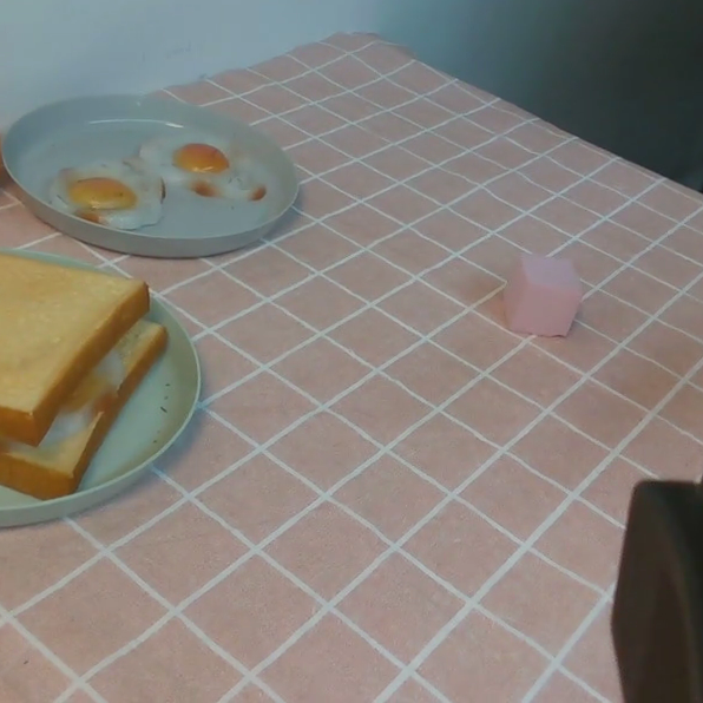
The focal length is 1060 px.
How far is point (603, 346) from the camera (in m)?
0.684
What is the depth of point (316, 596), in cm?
45.4
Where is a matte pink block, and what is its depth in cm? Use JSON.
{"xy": [543, 291], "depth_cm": 66.1}
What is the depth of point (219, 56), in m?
0.844
